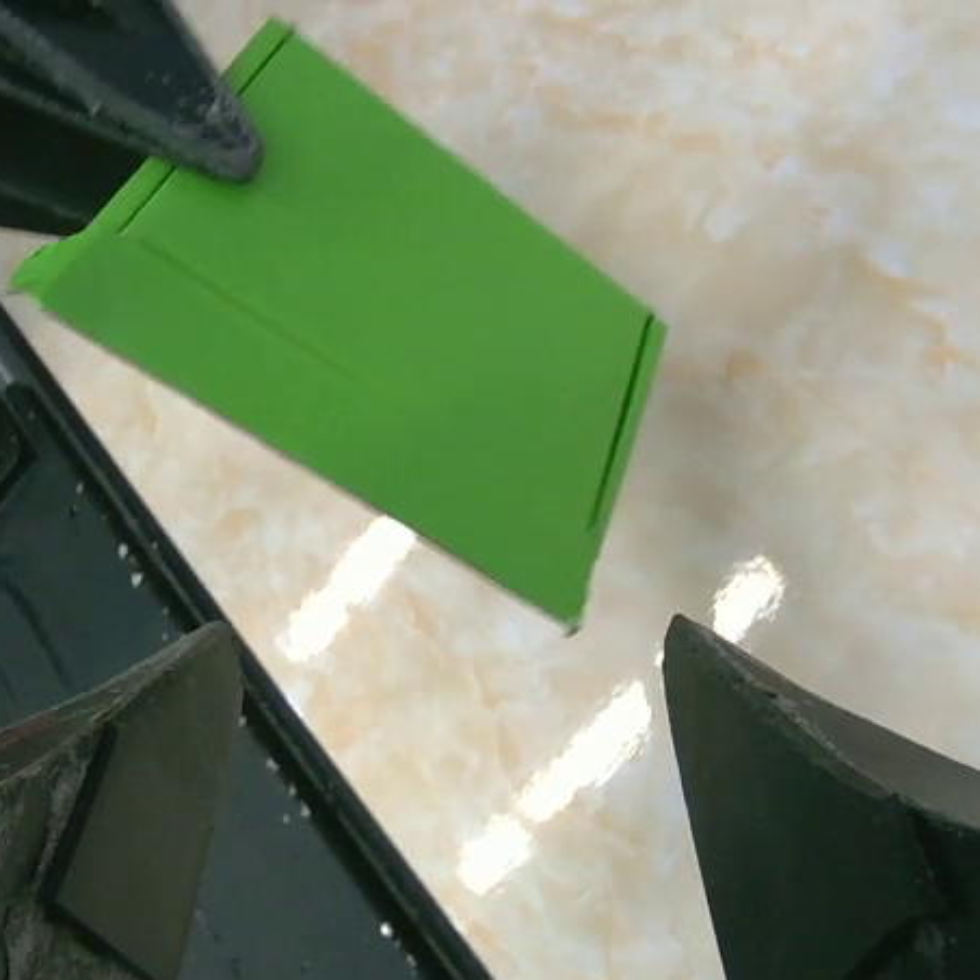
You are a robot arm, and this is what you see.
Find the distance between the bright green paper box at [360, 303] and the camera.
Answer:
approximately 0.186 meters
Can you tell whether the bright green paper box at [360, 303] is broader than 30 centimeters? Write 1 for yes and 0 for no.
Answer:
0
